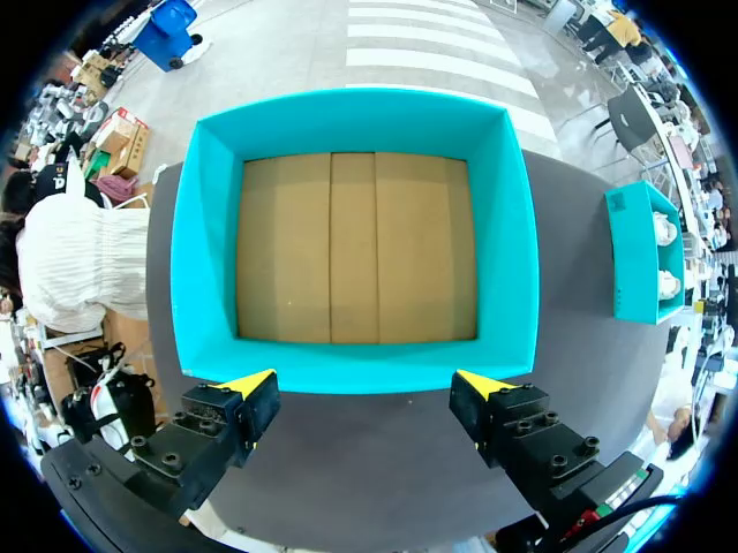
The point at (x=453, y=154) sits 32.2 centimeters from the camera.
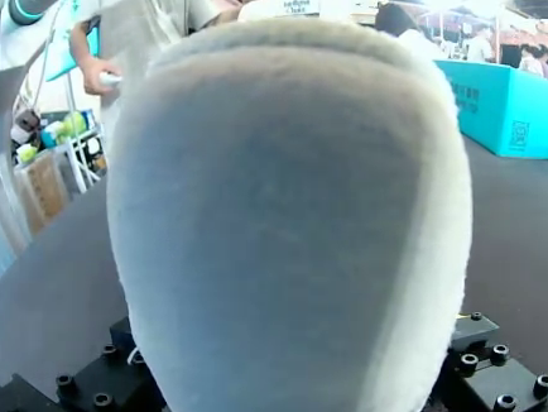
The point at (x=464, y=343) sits 5.5 centimeters from the camera.
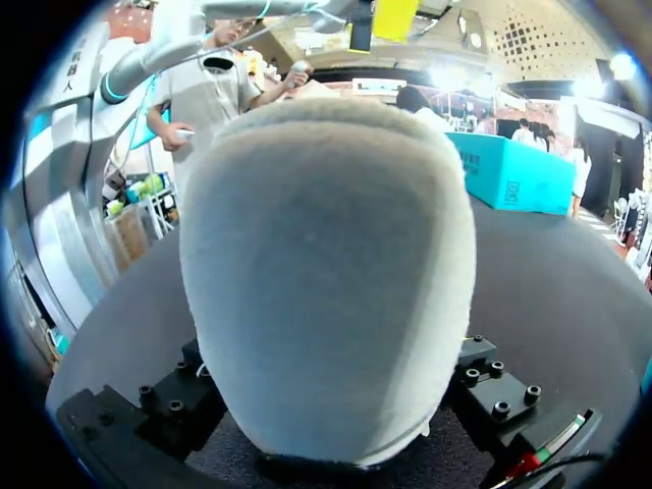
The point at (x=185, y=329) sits 13.6 centimeters from the camera.
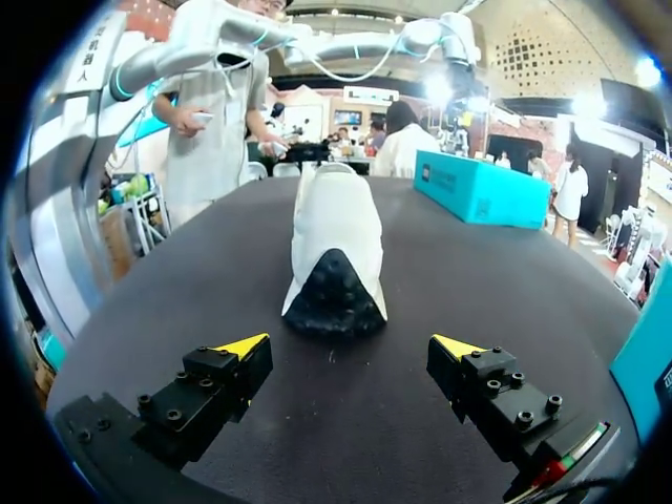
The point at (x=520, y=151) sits 366.5 centimeters from the camera.
